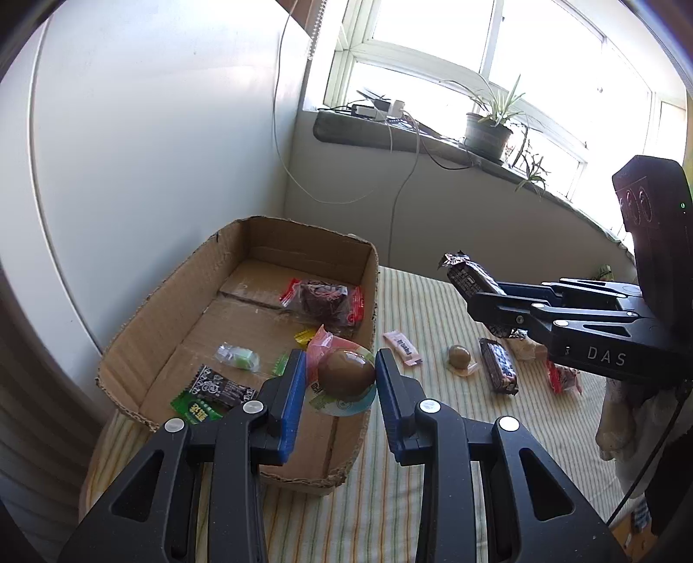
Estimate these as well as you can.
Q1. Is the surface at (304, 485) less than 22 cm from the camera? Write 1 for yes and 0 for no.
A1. 1

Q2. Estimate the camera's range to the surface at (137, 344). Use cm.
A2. Roughly 15.4 cm.

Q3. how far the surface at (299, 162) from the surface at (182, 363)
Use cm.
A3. Roughly 58.0 cm.

